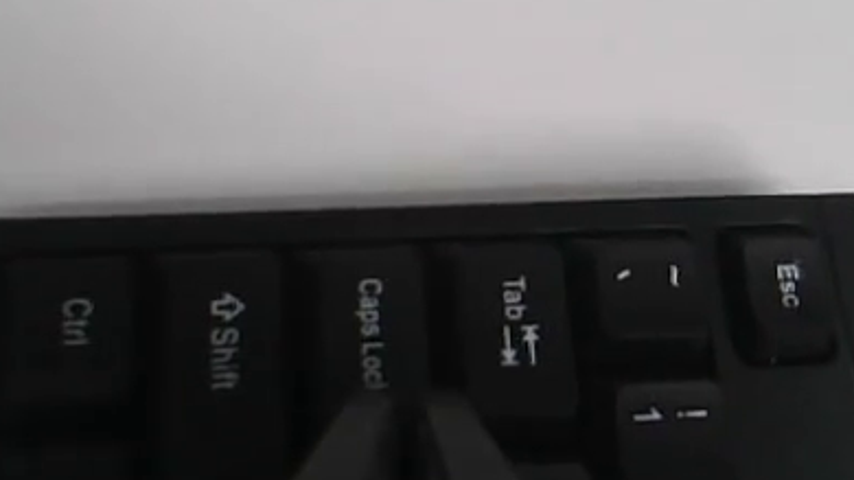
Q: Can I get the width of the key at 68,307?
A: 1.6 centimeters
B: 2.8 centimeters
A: A
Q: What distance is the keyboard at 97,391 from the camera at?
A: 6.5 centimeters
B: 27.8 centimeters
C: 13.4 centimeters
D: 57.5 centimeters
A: C
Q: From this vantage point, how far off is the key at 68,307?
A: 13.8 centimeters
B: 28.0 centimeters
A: A
